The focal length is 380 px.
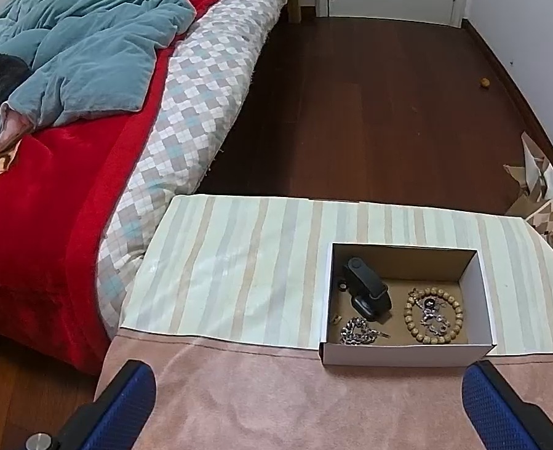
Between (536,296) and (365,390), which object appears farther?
(536,296)

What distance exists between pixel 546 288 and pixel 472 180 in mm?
827

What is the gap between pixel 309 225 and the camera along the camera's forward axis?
1.697ft

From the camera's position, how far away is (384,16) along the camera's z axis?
6.678ft

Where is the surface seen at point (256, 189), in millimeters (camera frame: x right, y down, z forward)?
(-64, -112, 1180)

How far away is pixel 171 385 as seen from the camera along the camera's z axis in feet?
1.286

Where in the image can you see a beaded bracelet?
(433, 316)

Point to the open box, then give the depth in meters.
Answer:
(405,354), 0.343 meters

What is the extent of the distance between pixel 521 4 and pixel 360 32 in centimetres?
93.5

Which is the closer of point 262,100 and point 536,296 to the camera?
point 536,296

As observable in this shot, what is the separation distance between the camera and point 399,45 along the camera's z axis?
178.8 cm

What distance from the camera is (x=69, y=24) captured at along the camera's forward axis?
32.28 inches

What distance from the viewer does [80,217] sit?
49.4 cm

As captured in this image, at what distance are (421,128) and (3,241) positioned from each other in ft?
4.410

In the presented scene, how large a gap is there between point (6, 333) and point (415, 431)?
783 mm

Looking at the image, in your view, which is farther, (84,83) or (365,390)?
(84,83)

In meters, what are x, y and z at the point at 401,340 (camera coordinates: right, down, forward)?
(0.142, 0.131, 0.400)

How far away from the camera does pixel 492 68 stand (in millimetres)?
1609

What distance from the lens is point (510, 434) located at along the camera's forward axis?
6.9 cm
